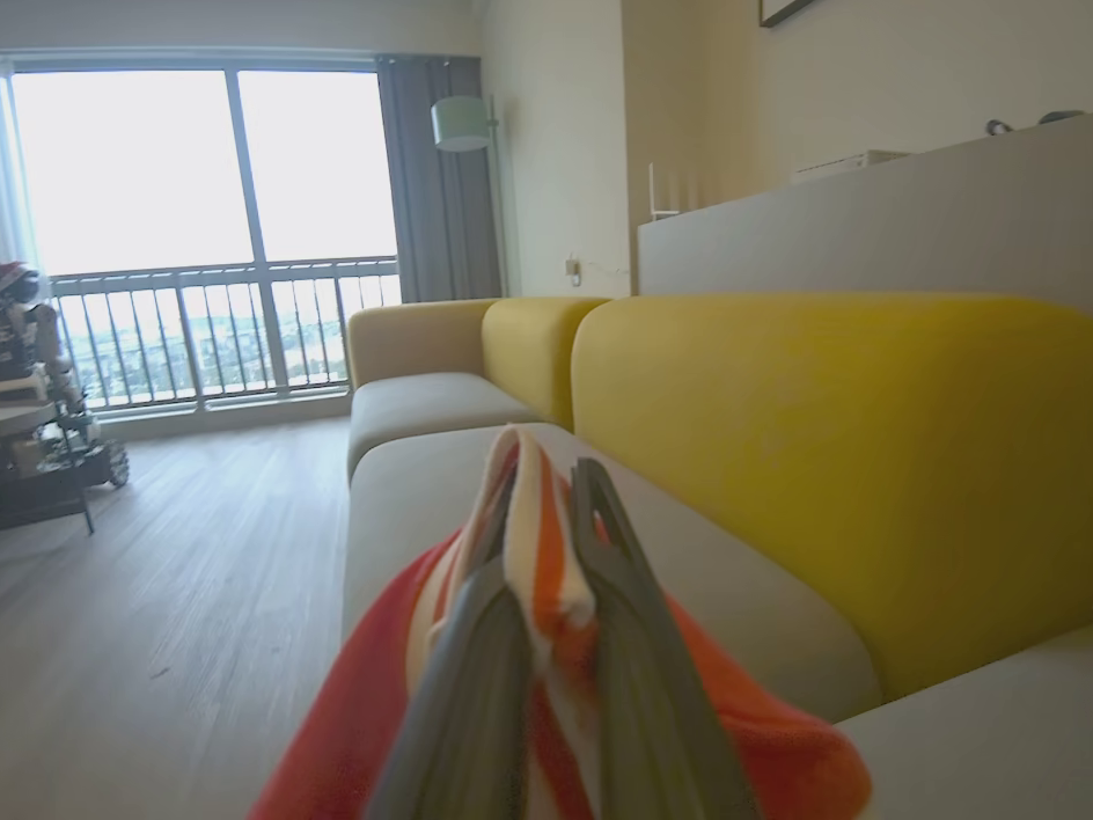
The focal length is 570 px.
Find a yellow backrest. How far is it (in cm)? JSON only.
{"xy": [892, 430], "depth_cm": 62.6}
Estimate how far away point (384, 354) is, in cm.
273.9
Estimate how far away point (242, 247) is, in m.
3.484
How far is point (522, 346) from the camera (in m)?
2.035
